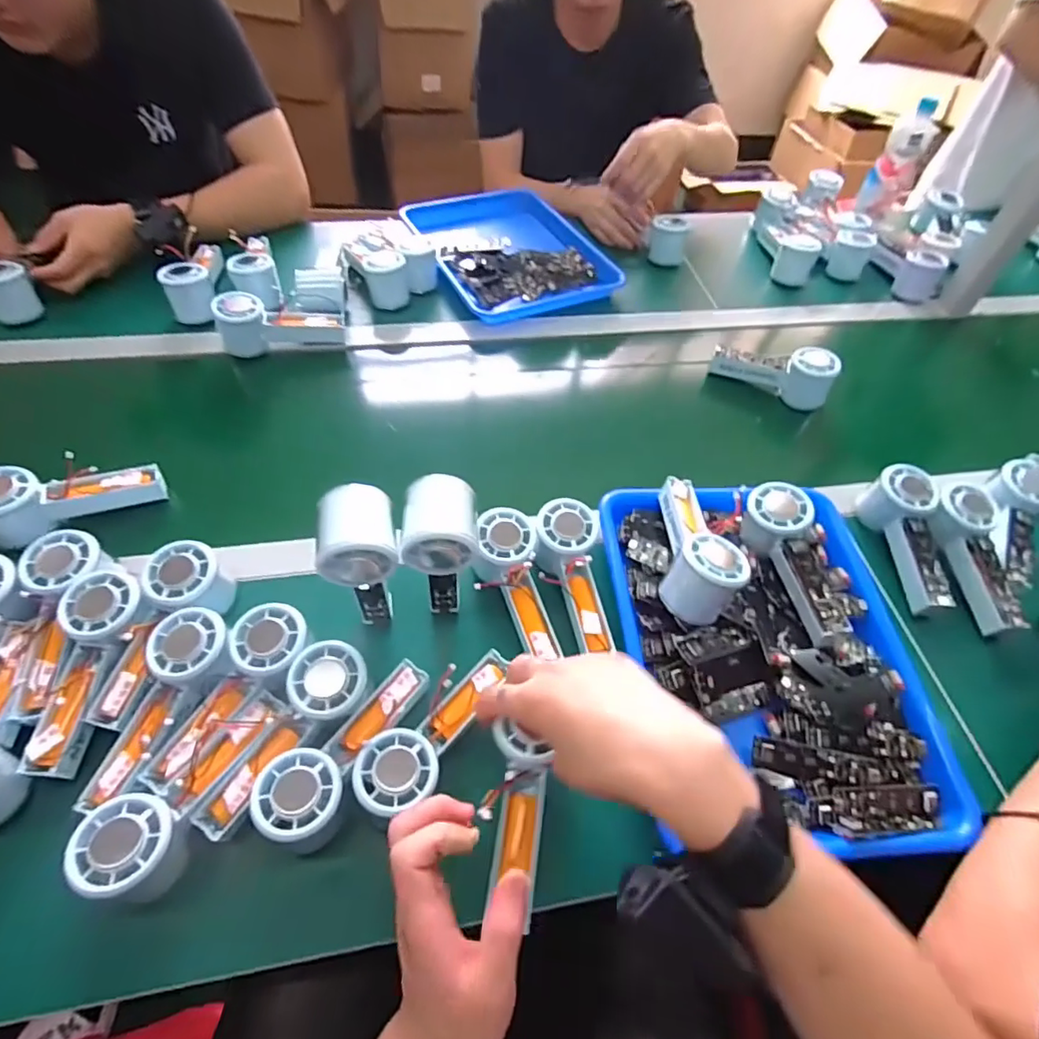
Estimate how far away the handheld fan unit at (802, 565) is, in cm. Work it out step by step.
Edges: (760, 484), (831, 638)
Actual size: about 15.7 cm
Size in pixels = sqrt((831 - 760)^2 + (638 - 484)^2) = 170 px
Focal length: about 560 px
Distance = focal length * actual size / size in pixels = 560 * 15.7 / 170 = 51.7 cm
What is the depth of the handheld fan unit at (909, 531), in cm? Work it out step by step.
Edges: (880, 473), (955, 604)
Actual size: about 15.9 cm
Size in pixels = sqrt((955 - 880)^2 + (604 - 473)^2) = 151 px
Distance = focal length * actual size / size in pixels = 560 * 15.9 / 151 = 59.0 cm
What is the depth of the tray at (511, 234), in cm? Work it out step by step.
Edges: (399, 211), (625, 281)
Actual size: about 37.6 cm
Size in pixels = sqrt((625 - 399)^2 + (281 - 211)^2) = 237 px
Distance = focal length * actual size / size in pixels = 560 * 37.6 / 237 = 88.8 cm
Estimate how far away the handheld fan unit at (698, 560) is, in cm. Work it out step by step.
Edges: (688, 480), (686, 625)
Actual size: about 13.0 cm
Size in pixels = sqrt((688 - 686)^2 + (625 - 480)^2) = 145 px
Distance = focal length * actual size / size in pixels = 560 * 13.0 / 145 = 50.2 cm
